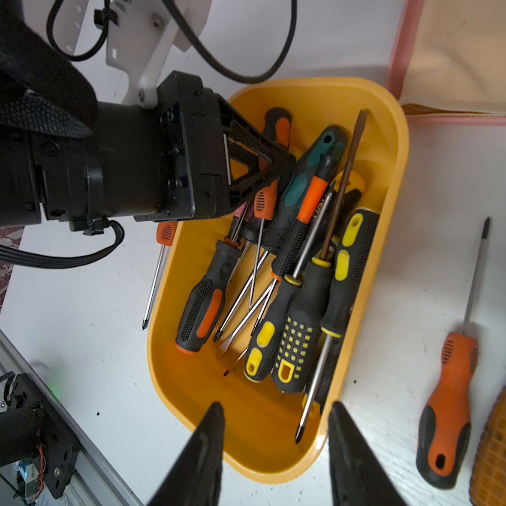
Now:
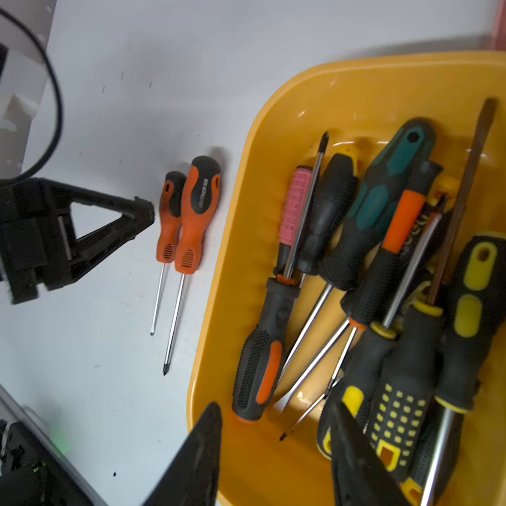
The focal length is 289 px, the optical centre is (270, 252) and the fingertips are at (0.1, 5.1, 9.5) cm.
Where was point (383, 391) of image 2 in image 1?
[286, 323]
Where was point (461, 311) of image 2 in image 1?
[338, 262]
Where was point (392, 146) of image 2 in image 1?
[313, 145]
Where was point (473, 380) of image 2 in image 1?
[344, 312]
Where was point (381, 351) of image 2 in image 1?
[289, 294]
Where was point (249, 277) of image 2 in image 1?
[204, 242]
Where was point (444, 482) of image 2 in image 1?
[323, 390]
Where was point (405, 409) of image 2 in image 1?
[298, 334]
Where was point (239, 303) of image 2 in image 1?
[194, 262]
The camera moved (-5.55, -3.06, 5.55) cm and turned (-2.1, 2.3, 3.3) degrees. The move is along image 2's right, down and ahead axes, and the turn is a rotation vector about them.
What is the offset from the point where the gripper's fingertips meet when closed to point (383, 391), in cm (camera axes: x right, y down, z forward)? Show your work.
Match in image 1: (286, 323)
Lens distortion: small
Corrected for the turn = (286, 323) rotated by (2.1, -2.3, -3.3) degrees = (278, 311)
Disparity in x = 278 − 383 = -105 px
Pixels from centre = 278 − 270 = 8 px
Depth = (focal length × move right − pixels from centre × move ahead) / disparity = (289 × (-5.55) − 8 × 5.55) / (-105) = (-1603.95 − 44.4) / (-105) = -1648.35 / (-105) = 15.7 cm
Right of the camera ≈ 6.1 cm
Down from the camera ≈ 7.0 cm
From the fingertips = (right, down, depth) − fingertips = (6.1, 7.0, 15.7) − (0.1, 5.1, 9.5) = (6.0, 1.9, 6.2) cm
Between the fingers? no
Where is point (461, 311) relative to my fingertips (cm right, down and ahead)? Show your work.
Match in image 1: (338, 262)
Lens distortion: small
Corrected for the turn = (338, 262) rotated by (2.1, -2.3, -3.3) degrees = (326, 248)
Disparity in x = 326 − 461 = -135 px
Pixels from centre = 326 − 270 = 56 px
Depth = (focal length × move right − pixels from centre × move ahead) / disparity = (289 × (-5.55) − 56 × 5.55) / (-135) = (-1603.95 − 310.8) / (-135) = -1914.75 / (-135) = 14.2 cm
Right of the camera ≈ 9.4 cm
Down from the camera ≈ 2.7 cm
From the fingertips = (right, down, depth) − fingertips = (9.4, 2.7, 14.2) − (0.1, 5.1, 9.5) = (9.3, -2.4, 4.7) cm
Between the fingers? no
